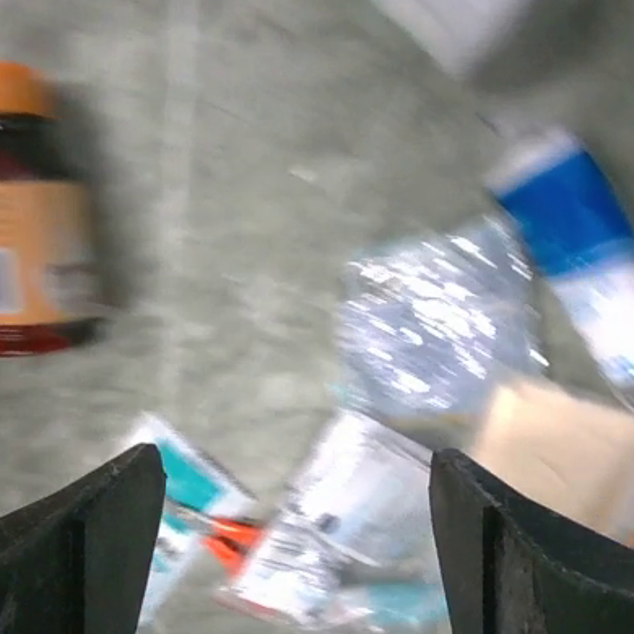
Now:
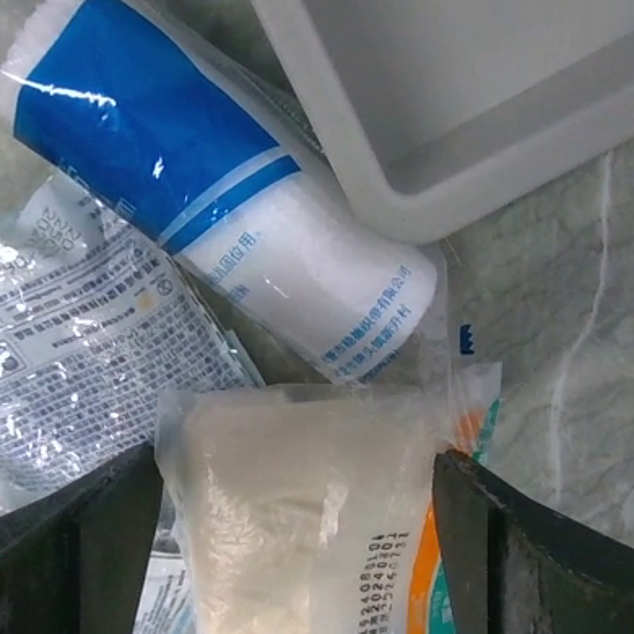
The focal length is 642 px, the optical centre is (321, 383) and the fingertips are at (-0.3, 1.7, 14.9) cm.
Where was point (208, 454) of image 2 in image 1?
[505, 416]
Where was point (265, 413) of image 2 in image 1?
[551, 399]
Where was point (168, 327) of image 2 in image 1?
[506, 322]
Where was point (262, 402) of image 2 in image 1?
[550, 391]
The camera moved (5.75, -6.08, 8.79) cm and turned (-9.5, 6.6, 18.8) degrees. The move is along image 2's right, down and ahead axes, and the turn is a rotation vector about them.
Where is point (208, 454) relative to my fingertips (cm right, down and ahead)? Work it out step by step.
In image 1: (505, 416)
Lens distortion: small
Corrected for the turn = (505, 416) rotated by (9.5, -6.6, -18.8) degrees = (414, 263)
Shift in x = 414 - 208 = 206 px
Pixels from centre = 414 - 321 = 93 px
Depth = (focal length * move right - pixels from centre * move ahead) / shift = (642 * 5.75 - 93 * 8.79) / 206 = (3691.5 - 817.47) / 206 = 2874.03 / 206 = 14.0 cm
Right of the camera = (x - centre x) * depth / focal length = (208 - 321) * 14.0 / 642 = -2.5 cm
Down from the camera = (y - centre y) * depth / focal length = (454 - 383) * 14.0 / 642 = 1.5 cm
Offset = (right, down, depth) - fingertips = (-2.5, 1.5, 14.0) - (-0.3, 1.7, 14.9) = (-2.2, -0.2, -0.9) cm
Is that point where the fingertips would close? maybe
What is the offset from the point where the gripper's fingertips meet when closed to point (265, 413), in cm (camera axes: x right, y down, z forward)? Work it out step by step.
In image 1: (551, 399)
Lens distortion: small
Corrected for the turn = (551, 399) rotated by (9.5, -6.6, -18.8) degrees = (451, 233)
Shift in x = 451 - 265 = 186 px
Pixels from centre = 451 - 321 = 130 px
Depth = (focal length * move right - pixels from centre * move ahead) / shift = (642 * 5.75 - 130 * 8.79) / 186 = (3691.5 - 1142.7) / 186 = 2548.8 / 186 = 13.7 cm
Right of the camera = (x - centre x) * depth / focal length = (265 - 321) * 13.7 / 642 = -1.2 cm
Down from the camera = (y - centre y) * depth / focal length = (413 - 383) * 13.7 / 642 = 0.6 cm
Offset = (right, down, depth) - fingertips = (-1.2, 0.6, 13.7) - (-0.3, 1.7, 14.9) = (-0.9, -1.1, -1.2) cm
Is that point where the fingertips would close? maybe
